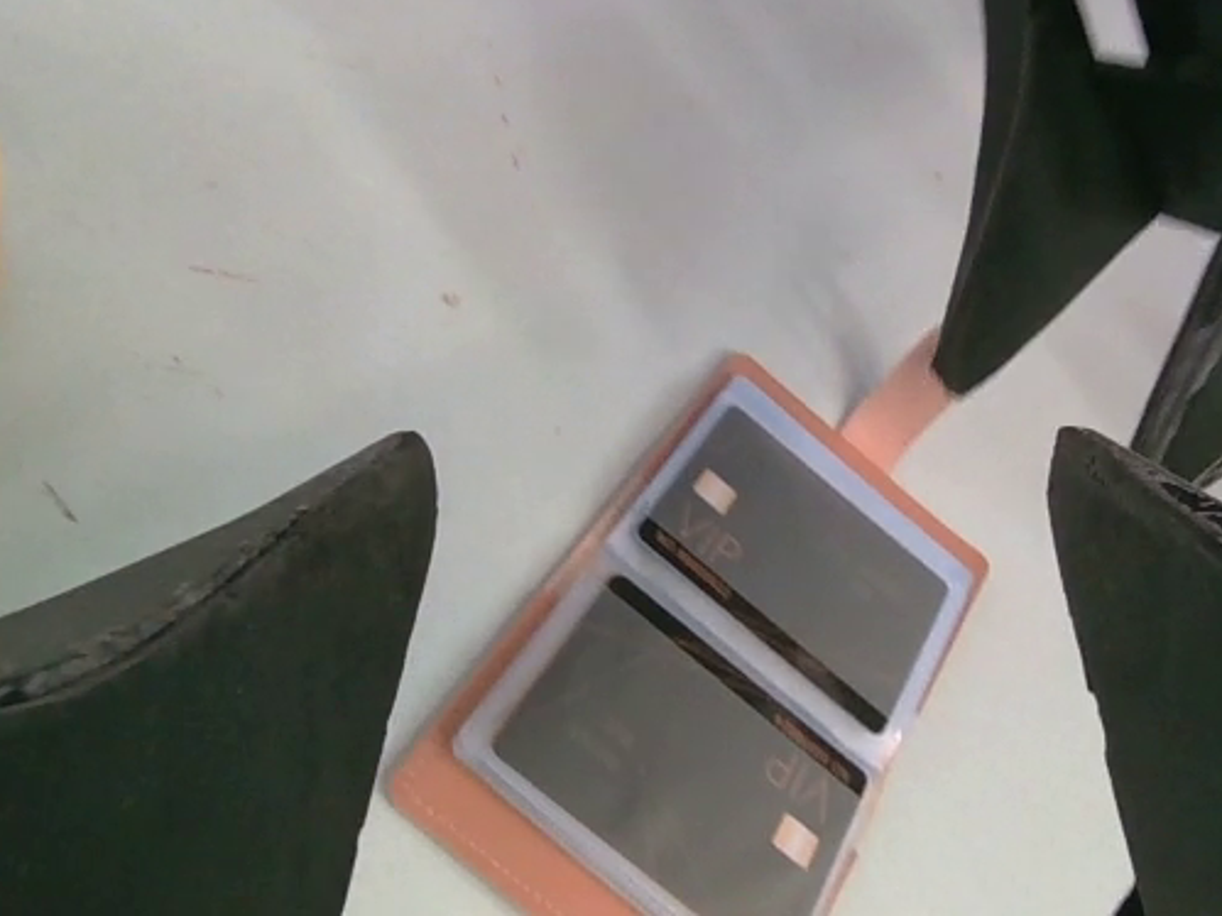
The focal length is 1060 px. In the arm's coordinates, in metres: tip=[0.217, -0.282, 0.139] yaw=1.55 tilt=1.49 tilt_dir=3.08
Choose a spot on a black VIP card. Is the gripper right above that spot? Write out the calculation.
Black VIP card: at (679, 762)
Where the gripper would land: (486, 682)
Gap right in the image ≈ 0.047 m
Gap up in the image ≈ -0.013 m
Image right, in the arm's axes = (cos(yaw), sin(yaw)) = (cos(1.55), sin(1.55)) = (0.021, 1.000)
Image up, in the arm's axes = (-sin(yaw), cos(yaw)) = (-1.000, 0.021)
Move = gap right · image right + gap up · image up = 0.047 · (0.021, 1.000) + (-0.013) · (-1.000, 0.021) = (0.014, 0.047) m
New position = tip + move = (0.217, -0.282) + (0.014, 0.047) = (0.231, -0.235) m
Length of the move = √(0.014² + 0.047²) = 0.049 m
Lined up (within 0.02 m)? 0.049 ≥ 0.02, so no
